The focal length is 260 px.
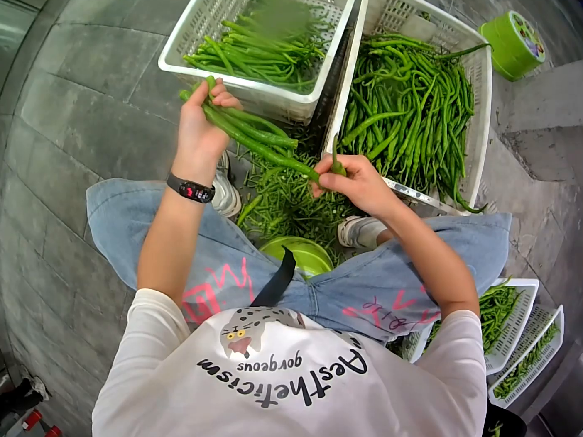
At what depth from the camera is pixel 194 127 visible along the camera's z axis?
277 mm

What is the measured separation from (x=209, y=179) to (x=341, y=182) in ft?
0.516

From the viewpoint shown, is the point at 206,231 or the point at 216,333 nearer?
the point at 216,333

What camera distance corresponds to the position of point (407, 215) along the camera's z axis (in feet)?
1.030

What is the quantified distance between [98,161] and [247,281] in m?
0.836

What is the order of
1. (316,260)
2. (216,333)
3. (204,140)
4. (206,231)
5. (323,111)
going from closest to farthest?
(204,140) < (216,333) < (206,231) < (316,260) < (323,111)

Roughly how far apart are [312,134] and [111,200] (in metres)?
0.611

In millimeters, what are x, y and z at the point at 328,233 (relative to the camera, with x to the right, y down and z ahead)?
(112, 44, 770)

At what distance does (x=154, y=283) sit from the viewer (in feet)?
1.003

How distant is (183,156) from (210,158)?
33mm

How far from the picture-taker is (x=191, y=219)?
0.304 meters

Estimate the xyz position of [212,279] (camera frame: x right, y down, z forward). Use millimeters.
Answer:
(-126, 98, 387)

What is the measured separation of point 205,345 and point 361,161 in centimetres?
30.4

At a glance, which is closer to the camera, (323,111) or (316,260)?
(316,260)

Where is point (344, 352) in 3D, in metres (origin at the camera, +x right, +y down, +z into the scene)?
(0.066, 0.157, 0.268)

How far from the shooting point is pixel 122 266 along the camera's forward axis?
329mm

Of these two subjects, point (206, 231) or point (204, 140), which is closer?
point (204, 140)

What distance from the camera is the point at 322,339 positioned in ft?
0.918

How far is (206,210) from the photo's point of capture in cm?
41.1

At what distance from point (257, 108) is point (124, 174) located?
537 mm

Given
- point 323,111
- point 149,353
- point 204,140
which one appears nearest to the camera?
point 149,353

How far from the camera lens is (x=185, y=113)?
10.91 inches

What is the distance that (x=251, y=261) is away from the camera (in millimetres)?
415
